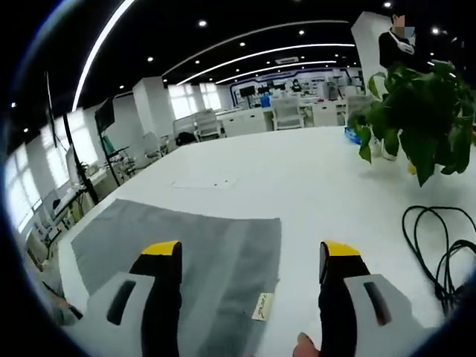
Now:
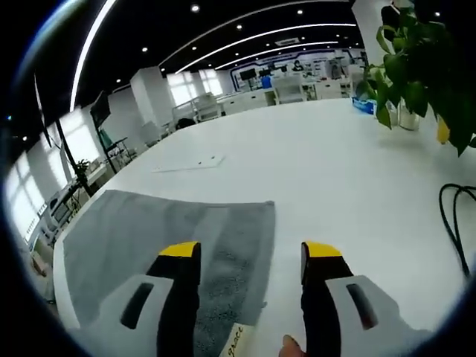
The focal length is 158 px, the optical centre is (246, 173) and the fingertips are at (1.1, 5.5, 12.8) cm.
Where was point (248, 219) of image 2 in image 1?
[260, 230]
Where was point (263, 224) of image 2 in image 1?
[272, 234]
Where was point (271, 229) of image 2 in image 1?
[278, 237]
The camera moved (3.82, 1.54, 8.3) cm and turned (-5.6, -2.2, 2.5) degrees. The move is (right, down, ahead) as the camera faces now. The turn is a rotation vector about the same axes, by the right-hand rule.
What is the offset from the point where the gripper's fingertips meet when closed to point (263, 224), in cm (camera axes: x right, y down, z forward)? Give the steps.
In image 1: (272, 234)
Lens distortion: too large to triangulate
Depth ≈ 17.3 cm
Right of the camera ≈ 2.0 cm
Down from the camera ≈ 5.8 cm
Offset = (right, down, depth) - fingertips = (2.0, 5.8, 17.3) - (1.1, 5.5, 12.8) = (0.9, 0.3, 4.5) cm
Between the fingers? no
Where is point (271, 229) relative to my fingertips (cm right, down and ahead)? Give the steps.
In image 1: (278, 237)
Lens distortion: too large to triangulate
Depth ≈ 16.4 cm
Right of the camera ≈ 2.7 cm
Down from the camera ≈ 6.1 cm
Offset = (right, down, depth) - fingertips = (2.7, 6.1, 16.4) - (1.1, 5.5, 12.8) = (1.6, 0.6, 3.6) cm
Between the fingers? no
